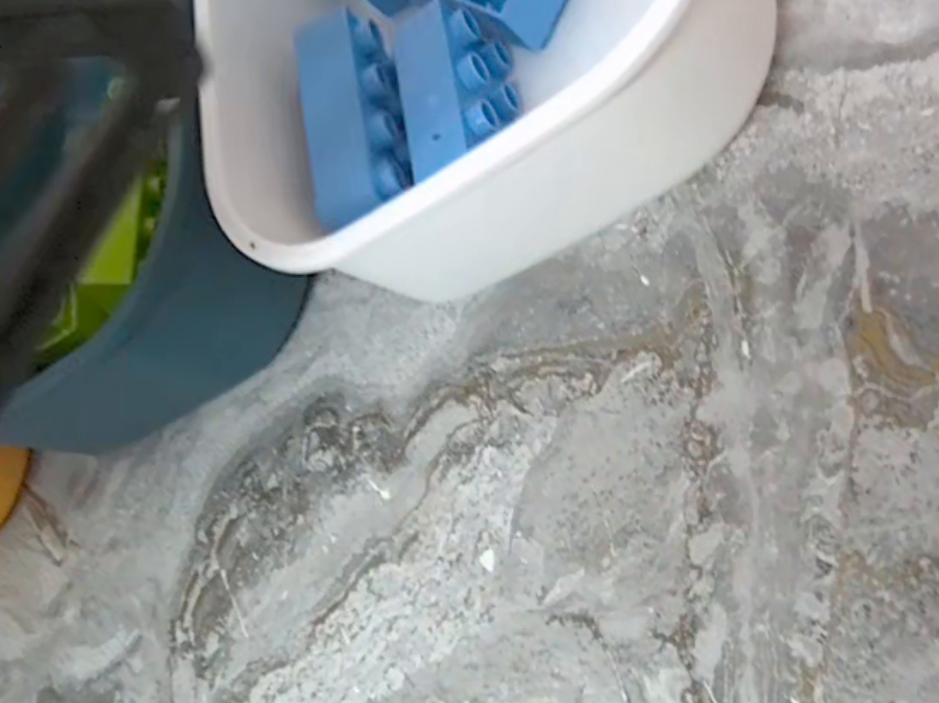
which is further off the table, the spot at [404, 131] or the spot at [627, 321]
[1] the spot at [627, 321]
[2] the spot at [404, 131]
2
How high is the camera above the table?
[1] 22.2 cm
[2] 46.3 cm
1
